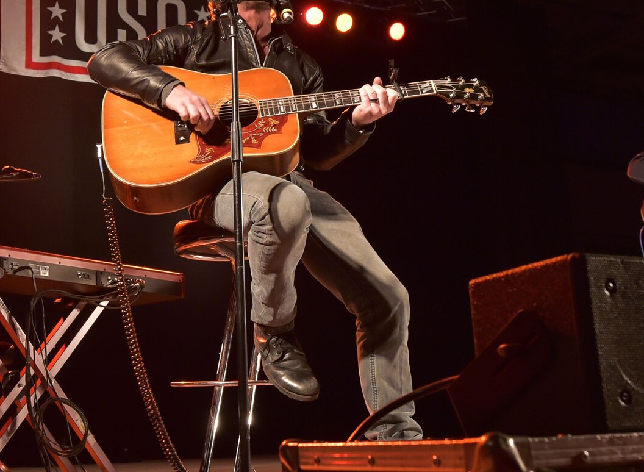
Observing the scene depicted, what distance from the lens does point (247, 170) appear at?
2.53 meters

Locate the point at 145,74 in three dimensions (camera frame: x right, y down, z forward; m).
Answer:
(-0.52, -0.48, 2.49)

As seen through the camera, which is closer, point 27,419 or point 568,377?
point 568,377

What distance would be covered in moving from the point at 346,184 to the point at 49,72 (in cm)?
254

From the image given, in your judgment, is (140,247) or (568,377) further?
(140,247)

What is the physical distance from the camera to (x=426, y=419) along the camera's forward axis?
314 inches

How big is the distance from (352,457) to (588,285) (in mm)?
411

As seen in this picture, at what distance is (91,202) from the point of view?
6082mm

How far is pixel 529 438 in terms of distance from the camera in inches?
32.6

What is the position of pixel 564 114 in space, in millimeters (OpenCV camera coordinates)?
(3064, -1530, 10027)

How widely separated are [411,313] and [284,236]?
216 inches

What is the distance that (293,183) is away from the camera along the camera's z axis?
246 cm

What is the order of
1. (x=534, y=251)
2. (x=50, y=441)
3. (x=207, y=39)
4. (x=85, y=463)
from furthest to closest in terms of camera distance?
(x=534, y=251)
(x=85, y=463)
(x=50, y=441)
(x=207, y=39)

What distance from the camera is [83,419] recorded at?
3501mm

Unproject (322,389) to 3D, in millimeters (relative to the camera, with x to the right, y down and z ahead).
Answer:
(16, 1321, 6919)

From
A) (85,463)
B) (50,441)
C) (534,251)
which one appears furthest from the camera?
(534,251)

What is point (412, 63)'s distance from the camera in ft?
24.7

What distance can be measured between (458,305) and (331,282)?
16.9ft

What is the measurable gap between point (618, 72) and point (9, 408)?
8888mm

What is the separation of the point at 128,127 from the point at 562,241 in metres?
5.58

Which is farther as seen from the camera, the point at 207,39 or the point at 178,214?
the point at 178,214

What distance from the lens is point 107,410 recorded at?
599 cm

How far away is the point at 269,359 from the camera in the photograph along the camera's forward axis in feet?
7.54
